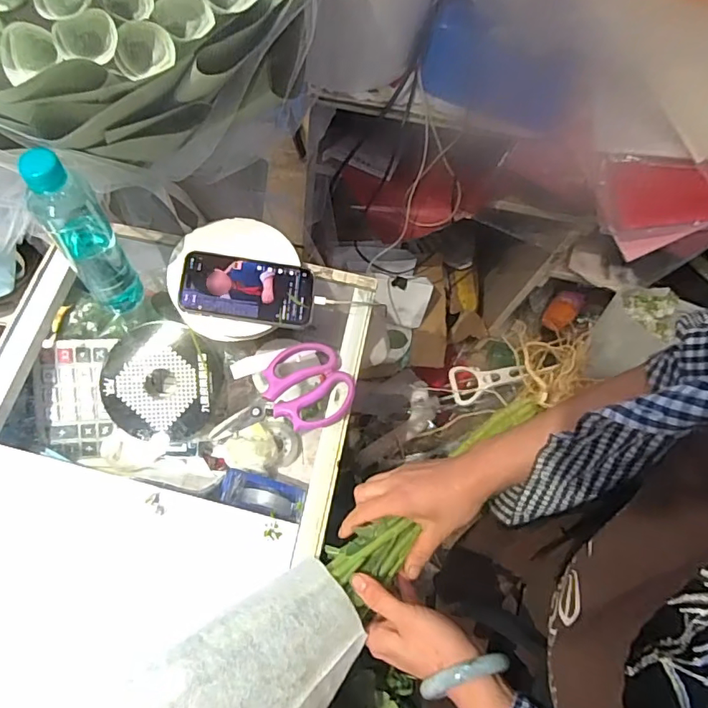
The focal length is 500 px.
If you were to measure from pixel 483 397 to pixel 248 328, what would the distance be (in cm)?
78.0

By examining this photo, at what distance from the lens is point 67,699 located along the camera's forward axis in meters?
0.353

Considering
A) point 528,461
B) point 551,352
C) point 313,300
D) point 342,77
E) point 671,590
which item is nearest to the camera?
point 671,590

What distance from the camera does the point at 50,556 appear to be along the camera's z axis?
43.3cm

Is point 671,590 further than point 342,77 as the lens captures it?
No

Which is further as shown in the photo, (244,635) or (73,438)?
(73,438)

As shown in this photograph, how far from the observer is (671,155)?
772 mm

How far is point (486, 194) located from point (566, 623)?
0.735 metres

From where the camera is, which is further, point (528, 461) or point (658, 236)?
point (658, 236)

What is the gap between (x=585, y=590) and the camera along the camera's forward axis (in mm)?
307

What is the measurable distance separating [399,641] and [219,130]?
534mm

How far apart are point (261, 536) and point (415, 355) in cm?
74.1

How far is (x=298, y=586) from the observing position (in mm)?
412

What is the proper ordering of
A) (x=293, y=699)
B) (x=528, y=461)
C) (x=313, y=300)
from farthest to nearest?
(x=313, y=300), (x=528, y=461), (x=293, y=699)

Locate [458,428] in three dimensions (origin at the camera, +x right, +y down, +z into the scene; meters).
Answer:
(0.235, 0.181, 1.252)

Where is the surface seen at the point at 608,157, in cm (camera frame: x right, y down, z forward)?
(34.8, -27.7, 77.3)

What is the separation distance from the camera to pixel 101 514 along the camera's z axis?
1.495 feet

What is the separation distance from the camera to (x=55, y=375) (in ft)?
1.873

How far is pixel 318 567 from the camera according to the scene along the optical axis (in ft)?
1.406

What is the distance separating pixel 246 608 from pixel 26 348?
0.378 m

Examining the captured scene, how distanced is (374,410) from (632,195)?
0.666 m

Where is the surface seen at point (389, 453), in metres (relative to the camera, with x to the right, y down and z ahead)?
(0.071, 0.241, 1.223)

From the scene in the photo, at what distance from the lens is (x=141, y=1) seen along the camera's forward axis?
15.30 inches
